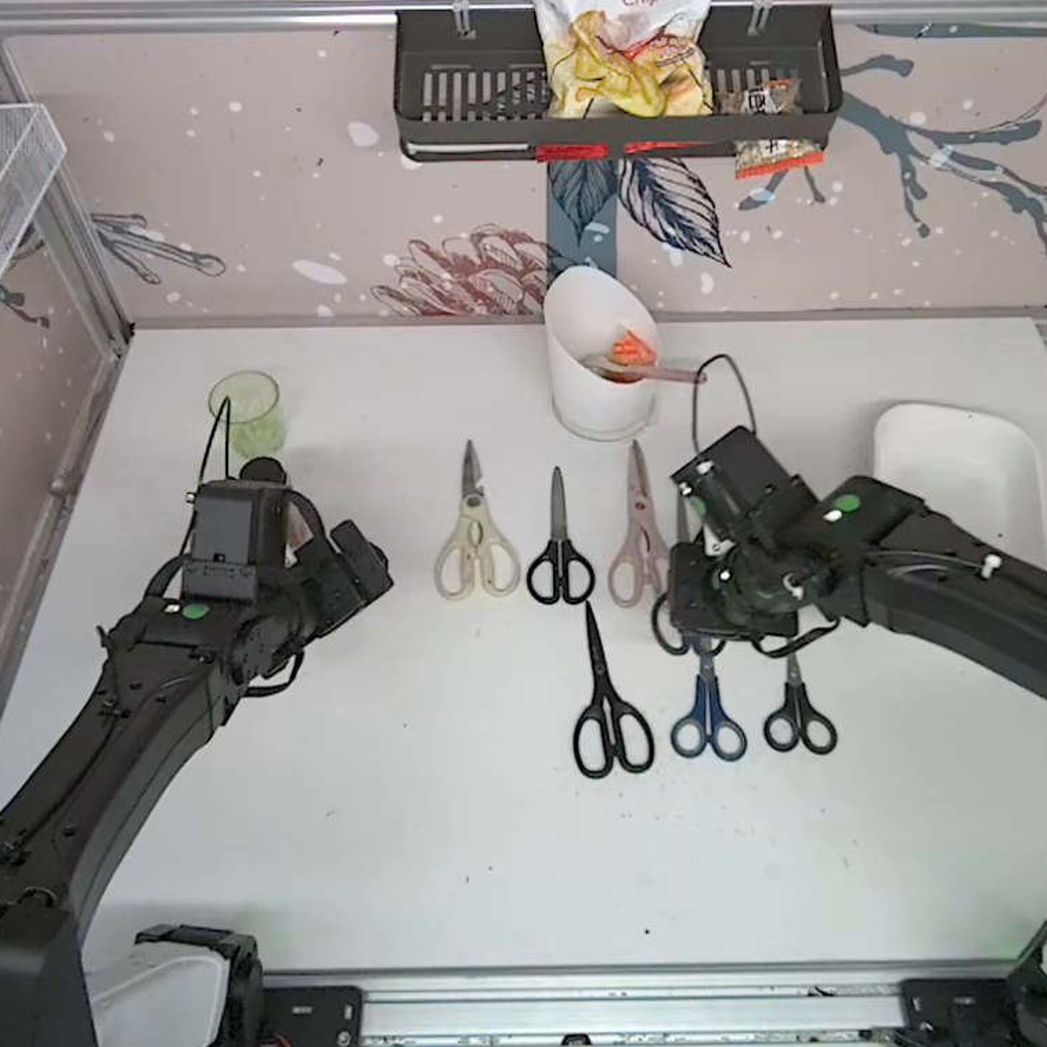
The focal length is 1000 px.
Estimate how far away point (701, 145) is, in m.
0.92
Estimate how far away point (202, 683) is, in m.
0.57
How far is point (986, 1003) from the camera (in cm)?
75.7
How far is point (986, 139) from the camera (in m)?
1.13
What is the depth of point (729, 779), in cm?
87.9
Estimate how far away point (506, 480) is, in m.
1.08
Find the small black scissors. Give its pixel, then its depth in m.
(563, 574), 1.002 m
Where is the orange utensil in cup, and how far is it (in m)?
(631, 357), 1.096 m
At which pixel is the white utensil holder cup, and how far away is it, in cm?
(603, 347), 112.9 cm
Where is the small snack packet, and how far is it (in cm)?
(755, 156), 91.1 cm
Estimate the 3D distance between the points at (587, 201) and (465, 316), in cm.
21.6
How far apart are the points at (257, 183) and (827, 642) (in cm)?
80.6
